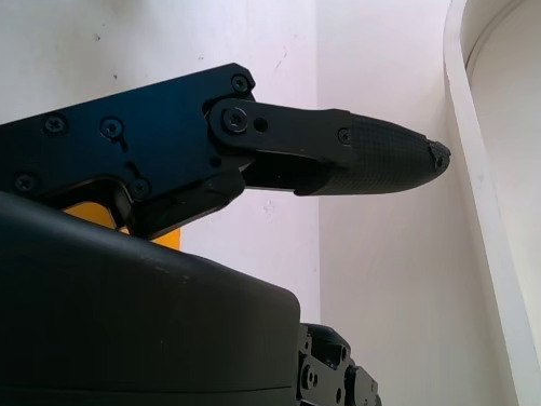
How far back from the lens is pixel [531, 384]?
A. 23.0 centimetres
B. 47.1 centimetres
B
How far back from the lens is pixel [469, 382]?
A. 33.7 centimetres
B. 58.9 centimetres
B
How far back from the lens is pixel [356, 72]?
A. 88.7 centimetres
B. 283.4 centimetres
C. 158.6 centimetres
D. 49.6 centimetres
A
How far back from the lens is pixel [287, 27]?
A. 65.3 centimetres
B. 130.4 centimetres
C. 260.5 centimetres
A
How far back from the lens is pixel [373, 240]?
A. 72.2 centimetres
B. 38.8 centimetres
A
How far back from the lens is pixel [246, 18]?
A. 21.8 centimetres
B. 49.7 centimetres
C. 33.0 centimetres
B
